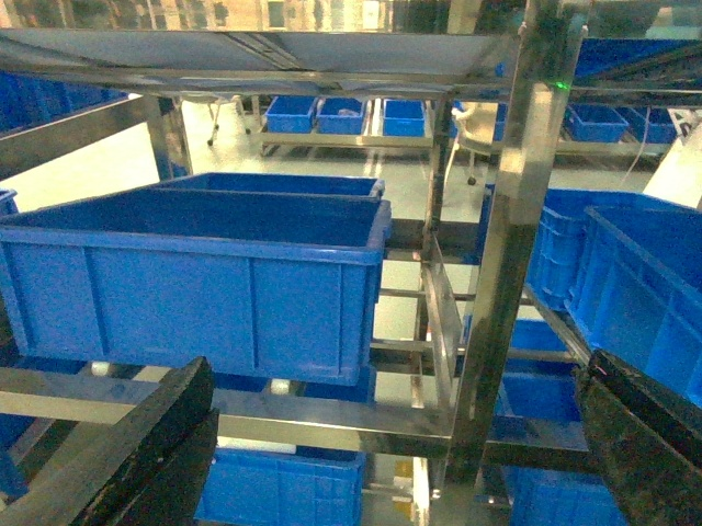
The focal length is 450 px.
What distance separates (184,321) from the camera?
1.666 ft

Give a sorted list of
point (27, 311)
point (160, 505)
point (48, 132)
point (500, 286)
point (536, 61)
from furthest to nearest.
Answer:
1. point (48, 132)
2. point (27, 311)
3. point (500, 286)
4. point (536, 61)
5. point (160, 505)

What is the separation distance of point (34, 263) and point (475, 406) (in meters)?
0.508

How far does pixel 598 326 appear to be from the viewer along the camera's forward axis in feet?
1.943

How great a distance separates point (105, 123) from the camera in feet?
2.974

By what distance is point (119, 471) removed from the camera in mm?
66

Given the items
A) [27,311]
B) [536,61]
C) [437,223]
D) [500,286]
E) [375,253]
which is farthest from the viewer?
[437,223]

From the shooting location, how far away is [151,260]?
19.08 inches

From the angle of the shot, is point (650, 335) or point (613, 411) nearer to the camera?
point (613, 411)

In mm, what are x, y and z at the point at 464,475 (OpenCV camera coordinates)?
(113, 220, 481)

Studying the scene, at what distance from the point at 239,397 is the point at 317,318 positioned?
0.129 m

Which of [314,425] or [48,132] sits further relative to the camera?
[48,132]

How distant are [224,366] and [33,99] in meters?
0.657

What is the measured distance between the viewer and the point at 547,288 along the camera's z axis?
0.770 meters

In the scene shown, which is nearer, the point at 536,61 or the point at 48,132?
the point at 536,61

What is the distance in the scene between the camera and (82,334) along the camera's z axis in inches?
20.93

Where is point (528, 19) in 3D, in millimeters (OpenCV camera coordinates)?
(101, -153, 265)

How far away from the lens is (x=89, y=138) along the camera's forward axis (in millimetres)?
869

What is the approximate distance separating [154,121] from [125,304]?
0.702 metres

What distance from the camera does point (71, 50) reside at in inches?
17.68

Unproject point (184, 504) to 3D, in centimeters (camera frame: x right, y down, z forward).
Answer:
(-3.4, 4.4, 8.4)

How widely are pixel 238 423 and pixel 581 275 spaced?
1.706ft

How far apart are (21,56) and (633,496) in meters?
0.657
